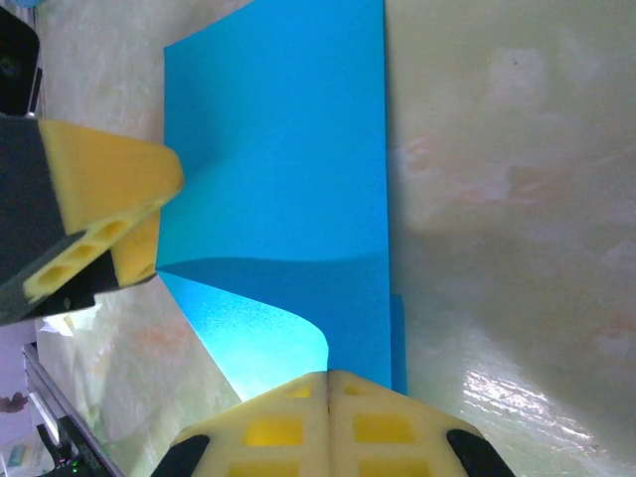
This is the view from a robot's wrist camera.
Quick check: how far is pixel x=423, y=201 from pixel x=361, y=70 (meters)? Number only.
0.046

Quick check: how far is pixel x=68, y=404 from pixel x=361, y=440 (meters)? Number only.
0.500

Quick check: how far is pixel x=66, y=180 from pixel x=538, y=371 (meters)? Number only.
0.137

